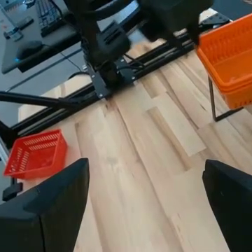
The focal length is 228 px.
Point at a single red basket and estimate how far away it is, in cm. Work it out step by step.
Pixel: (35, 154)
Endpoints: (7, 163), (67, 149)
Size in pixels = √((67 − 7)² + (163 − 149)²) = 62 px
Actual size ≈ 16.0 cm
Depth = focal length × actual size ÷ size in pixels = 228 × 16.0 ÷ 62 = 58.8 cm
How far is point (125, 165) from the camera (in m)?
0.525
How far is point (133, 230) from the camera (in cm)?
43.1
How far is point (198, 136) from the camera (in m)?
0.501
